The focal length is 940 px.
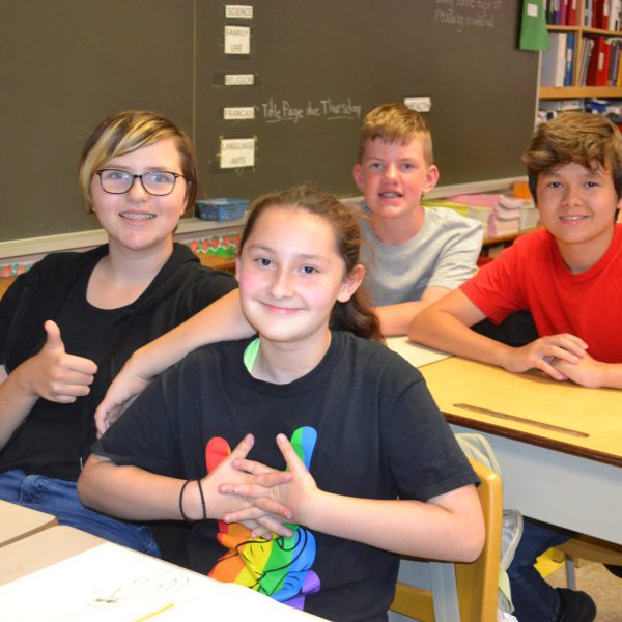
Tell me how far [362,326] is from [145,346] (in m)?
0.39

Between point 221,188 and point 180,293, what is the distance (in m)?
2.12

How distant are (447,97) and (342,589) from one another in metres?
4.19

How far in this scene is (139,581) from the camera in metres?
1.15

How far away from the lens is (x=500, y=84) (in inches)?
222

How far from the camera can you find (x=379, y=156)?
2.87m

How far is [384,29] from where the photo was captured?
4.68 metres

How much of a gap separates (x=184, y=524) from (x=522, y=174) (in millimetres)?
4816

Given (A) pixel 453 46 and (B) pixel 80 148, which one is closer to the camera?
(B) pixel 80 148

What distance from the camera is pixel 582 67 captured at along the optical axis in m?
6.43

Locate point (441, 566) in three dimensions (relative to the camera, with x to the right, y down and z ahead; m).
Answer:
(0.22, 0.42, 1.56)

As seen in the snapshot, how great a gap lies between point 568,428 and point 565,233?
23.3 inches

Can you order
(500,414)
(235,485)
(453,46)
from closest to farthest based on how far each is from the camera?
(235,485), (500,414), (453,46)

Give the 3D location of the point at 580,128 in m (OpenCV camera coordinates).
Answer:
(0.64, -0.43, 2.24)

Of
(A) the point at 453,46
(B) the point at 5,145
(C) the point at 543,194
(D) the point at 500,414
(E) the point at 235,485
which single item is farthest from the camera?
(A) the point at 453,46

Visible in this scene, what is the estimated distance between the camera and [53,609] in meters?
1.09

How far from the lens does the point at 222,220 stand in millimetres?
3840

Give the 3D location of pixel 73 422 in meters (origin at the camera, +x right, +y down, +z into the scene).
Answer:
(-0.47, 0.22, 1.87)

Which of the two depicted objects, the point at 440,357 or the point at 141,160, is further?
the point at 440,357

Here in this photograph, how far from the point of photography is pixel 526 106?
594 cm

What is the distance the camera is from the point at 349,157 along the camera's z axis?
4.61 m

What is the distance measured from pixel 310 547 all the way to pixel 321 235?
1.62 ft

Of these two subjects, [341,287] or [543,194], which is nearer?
[341,287]
